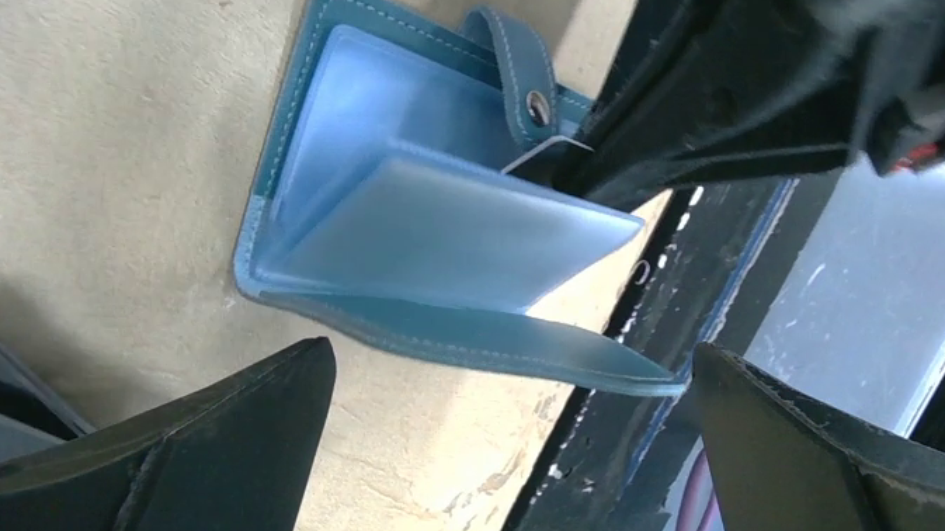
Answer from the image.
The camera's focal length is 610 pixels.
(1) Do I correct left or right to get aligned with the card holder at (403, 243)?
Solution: Left.
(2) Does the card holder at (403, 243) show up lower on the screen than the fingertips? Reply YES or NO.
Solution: NO.
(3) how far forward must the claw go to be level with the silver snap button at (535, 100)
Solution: About 5.8 centimetres.
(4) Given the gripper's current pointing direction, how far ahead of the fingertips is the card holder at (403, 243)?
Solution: About 2.3 centimetres.
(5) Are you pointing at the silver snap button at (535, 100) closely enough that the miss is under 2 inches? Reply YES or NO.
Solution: YES.
